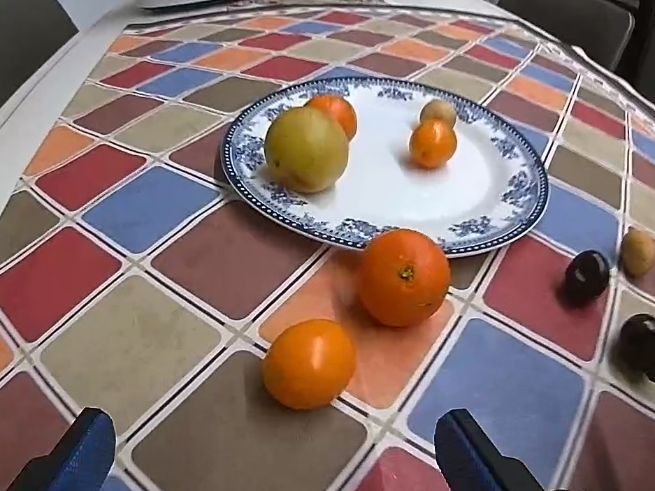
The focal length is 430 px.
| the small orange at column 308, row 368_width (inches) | 1.4 |
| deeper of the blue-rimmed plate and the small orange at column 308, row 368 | blue-rimmed plate |
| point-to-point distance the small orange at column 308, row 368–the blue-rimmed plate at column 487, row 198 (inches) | 6.7 |
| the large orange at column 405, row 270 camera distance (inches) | 6.5 |
